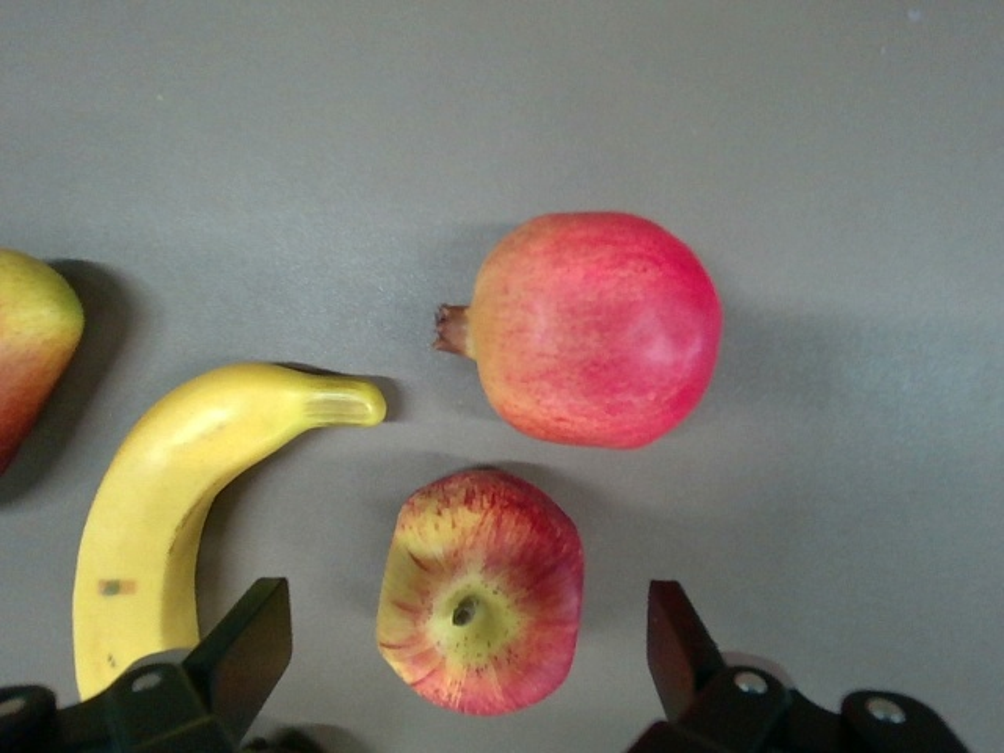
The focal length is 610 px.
[request] What would you say the width of the apple is?
A. 6.0cm
B. 3.2cm
[reply] A
[request] please estimate depth for the apple
A. 61.0cm
B. 17.7cm
C. 32.9cm
[reply] B
[request] Depth to the banana, please.
A. 20.9cm
B. 11.4cm
C. 6.2cm
D. 38.5cm
[reply] A
